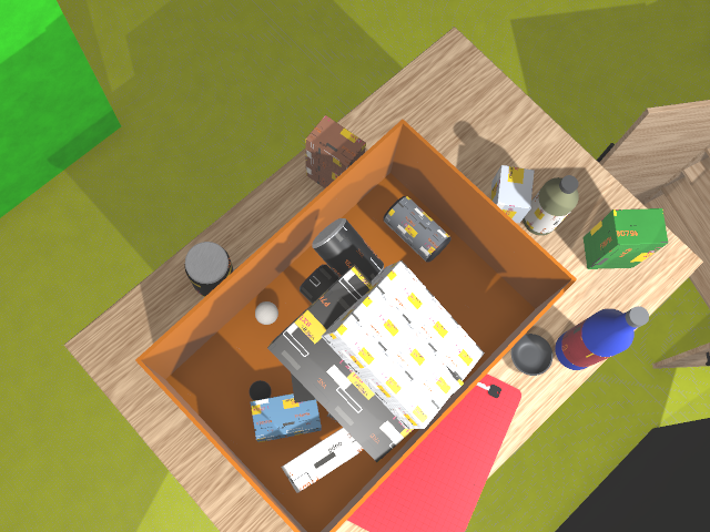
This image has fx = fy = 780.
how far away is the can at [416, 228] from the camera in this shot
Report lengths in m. Approx. 1.46m
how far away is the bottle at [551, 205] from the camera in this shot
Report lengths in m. Approx. 1.41m
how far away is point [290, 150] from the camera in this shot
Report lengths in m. Approx. 2.52m
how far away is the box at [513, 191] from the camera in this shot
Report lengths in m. Approx. 1.48m
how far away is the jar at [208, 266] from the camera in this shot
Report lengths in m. Approx. 1.37m
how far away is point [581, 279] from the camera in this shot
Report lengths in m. Approx. 1.52m
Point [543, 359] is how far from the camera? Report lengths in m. Approx. 1.47m
